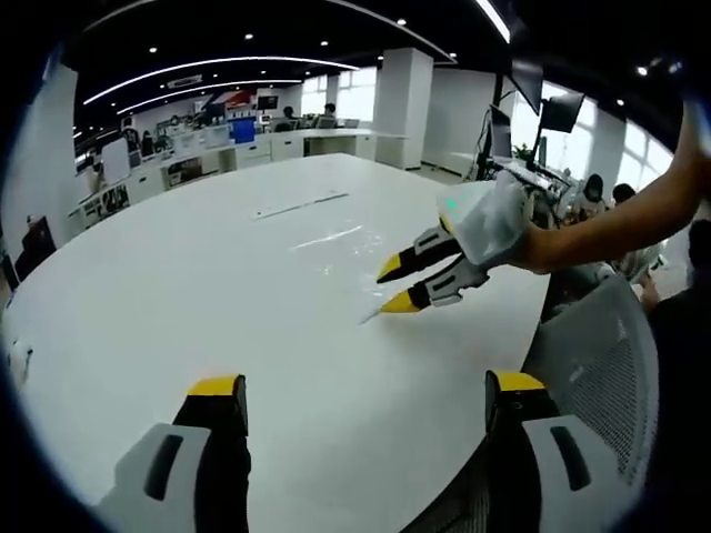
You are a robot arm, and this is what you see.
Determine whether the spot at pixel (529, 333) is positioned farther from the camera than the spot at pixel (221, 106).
No
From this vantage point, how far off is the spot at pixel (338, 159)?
Depth: 113.6 centimeters.
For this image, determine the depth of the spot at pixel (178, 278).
Somewhere near 32.4 centimeters.
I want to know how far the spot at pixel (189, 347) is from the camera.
22.7 centimeters from the camera.
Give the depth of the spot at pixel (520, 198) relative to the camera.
Looks like 14.7 centimeters.
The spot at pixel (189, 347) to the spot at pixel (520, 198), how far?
About 38.5 centimeters, straight-line.
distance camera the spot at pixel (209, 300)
Depth: 29.7 centimeters.
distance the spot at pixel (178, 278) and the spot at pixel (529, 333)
Estimated: 59.3 centimeters.
